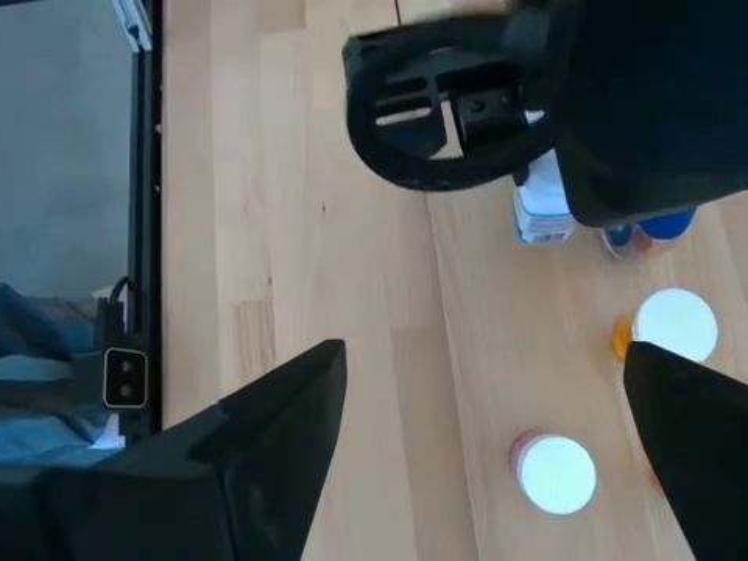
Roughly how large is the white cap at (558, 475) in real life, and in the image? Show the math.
Real size: about 3.9 cm
Edges: (529, 446), (585, 502)
Size in the image = sqrt((585 - 529)^2 + (502 - 446)^2) = 79 px
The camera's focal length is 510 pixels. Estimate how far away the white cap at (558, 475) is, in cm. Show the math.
Depth = focal length * real size / size in the image = 510 * 3.9 / 79 = 25.2 cm
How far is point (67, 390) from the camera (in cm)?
38.5
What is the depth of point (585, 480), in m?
0.260
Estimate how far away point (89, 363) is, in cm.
35.7
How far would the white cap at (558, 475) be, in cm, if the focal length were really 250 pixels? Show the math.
Depth = focal length * real size / size in the image = 250 * 3.9 / 79 = 12.3 cm
